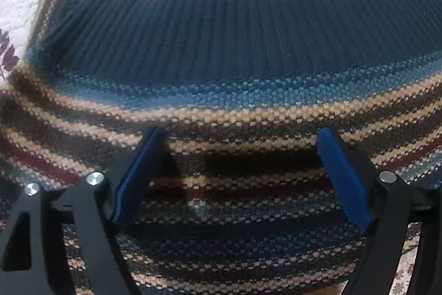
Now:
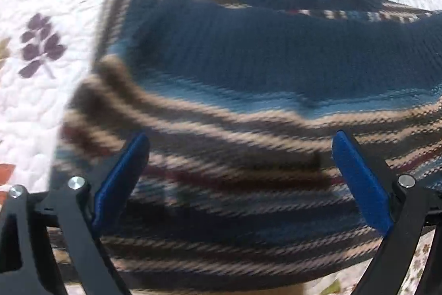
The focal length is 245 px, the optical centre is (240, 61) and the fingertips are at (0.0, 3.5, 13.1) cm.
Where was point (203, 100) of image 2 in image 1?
[101, 98]
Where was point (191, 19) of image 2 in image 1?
[107, 14]
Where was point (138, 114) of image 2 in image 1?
[46, 116]
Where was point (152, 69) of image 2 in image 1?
[64, 70]
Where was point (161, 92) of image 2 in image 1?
[71, 93]
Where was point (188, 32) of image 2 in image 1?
[101, 28]
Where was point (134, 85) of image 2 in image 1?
[45, 88]
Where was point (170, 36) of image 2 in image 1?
[84, 35]
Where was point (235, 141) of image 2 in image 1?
[122, 141]
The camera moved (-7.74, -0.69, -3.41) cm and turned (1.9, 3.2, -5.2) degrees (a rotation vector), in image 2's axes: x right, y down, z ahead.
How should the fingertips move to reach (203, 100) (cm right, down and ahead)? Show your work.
Same point in image 1: (101, 98)
Lens distortion: too large to triangulate
Estimated depth ~ 17.3 cm
Right of the camera = (x - centre x) * depth / focal length = (203 - 240) * 17.3 / 245 = -2.6 cm
Down from the camera = (y - centre y) * depth / focal length = (100 - 61) * 17.3 / 245 = 2.8 cm
From the fingertips = (right, down, depth) - fingertips = (-2.6, 2.8, 17.3) - (0.0, 3.5, 13.1) = (-2.6, -0.7, 4.2) cm
Between the fingers? no
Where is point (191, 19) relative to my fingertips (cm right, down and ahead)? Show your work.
Same point in image 1: (107, 14)
Lens distortion: too large to triangulate
Estimated depth ~ 21.0 cm
Right of the camera = (x - centre x) * depth / focal length = (191 - 240) * 21.0 / 245 = -4.2 cm
Down from the camera = (y - centre y) * depth / focal length = (19 - 61) * 21.0 / 245 = -3.6 cm
From the fingertips = (right, down, depth) - fingertips = (-4.2, -3.6, 21.0) - (0.0, 3.5, 13.1) = (-4.2, -7.1, 7.9) cm
Between the fingers? no
